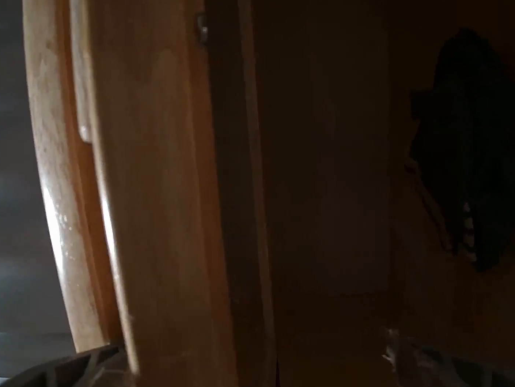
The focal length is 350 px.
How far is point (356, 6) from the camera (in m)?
0.333
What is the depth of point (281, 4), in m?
0.332
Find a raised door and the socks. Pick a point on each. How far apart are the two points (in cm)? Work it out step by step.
Raised door: pixel (163, 185), depth: about 6.8 cm
Socks: pixel (472, 146), depth: about 17.8 cm
Difference in the image plane: about 13.1 cm
Depth difference = 17.8 - 6.8 = 11.0 cm
Total distance = sqrt(difference in the image plane^2 + depth difference^2) = sqrt(13.1^2 + 11.0^2) = 17.1 cm
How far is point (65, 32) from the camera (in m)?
0.083
